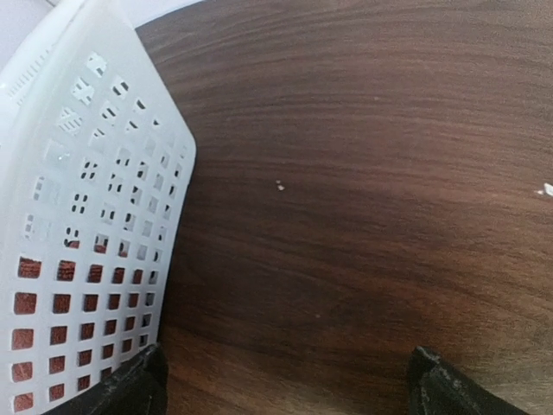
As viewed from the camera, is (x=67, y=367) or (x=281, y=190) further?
(x=281, y=190)

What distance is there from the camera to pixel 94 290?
0.093 meters

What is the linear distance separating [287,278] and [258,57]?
13.6 centimetres

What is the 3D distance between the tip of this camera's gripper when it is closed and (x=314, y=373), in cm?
2.4

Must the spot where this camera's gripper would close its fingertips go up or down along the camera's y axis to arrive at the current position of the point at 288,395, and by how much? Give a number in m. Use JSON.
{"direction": "down", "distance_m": 0.025}

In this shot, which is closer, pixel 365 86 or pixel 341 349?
pixel 341 349

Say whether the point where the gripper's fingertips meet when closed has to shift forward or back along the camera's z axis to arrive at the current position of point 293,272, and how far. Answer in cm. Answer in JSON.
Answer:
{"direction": "forward", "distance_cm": 3.1}

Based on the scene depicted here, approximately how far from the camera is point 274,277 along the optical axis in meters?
0.126

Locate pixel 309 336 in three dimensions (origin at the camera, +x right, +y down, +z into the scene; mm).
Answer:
(11, 50, 114)

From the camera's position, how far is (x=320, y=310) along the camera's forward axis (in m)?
0.116

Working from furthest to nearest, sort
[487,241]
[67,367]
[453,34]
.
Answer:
[453,34] → [487,241] → [67,367]

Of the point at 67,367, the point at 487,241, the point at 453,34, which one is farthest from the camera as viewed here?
the point at 453,34

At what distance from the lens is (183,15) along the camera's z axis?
22.5cm

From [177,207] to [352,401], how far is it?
127mm

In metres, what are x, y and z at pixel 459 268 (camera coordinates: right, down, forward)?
(0.069, 0.021, 0.099)

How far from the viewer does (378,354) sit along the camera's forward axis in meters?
0.103

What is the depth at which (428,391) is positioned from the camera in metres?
0.075

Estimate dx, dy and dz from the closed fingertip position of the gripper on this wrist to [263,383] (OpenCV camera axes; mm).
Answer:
(-10, 22, 22)

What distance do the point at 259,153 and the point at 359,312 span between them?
90 mm

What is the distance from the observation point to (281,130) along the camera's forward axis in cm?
14.5

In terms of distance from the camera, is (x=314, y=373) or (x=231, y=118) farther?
(x=231, y=118)

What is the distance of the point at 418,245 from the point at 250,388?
3.82 inches

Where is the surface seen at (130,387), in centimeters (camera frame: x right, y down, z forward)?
(-4.5, 5.0, 6.7)

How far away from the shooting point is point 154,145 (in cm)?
12.1

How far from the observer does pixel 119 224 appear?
10.5cm

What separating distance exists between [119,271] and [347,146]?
0.115 meters

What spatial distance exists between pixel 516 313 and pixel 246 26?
0.235 m
